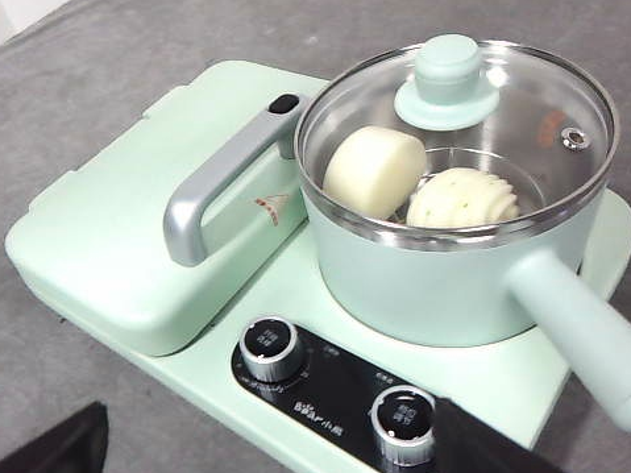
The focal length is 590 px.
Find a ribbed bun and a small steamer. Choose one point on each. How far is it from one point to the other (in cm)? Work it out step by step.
Ribbed bun: at (464, 200), depth ≈ 31.0 cm
Small steamer: at (455, 273), depth ≈ 27.9 cm
Difference in the image plane ≈ 4.1 cm
Depth difference = 31.0 - 27.9 = 3.1 cm
Total distance = √(difference in the image plane² + depth difference²) = √(4.1² + 3.1²) = 5.1 cm
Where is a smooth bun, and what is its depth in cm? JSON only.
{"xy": [374, 169], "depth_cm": 33.1}
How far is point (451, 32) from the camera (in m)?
0.632
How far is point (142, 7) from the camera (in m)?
0.828
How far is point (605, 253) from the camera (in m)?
0.346
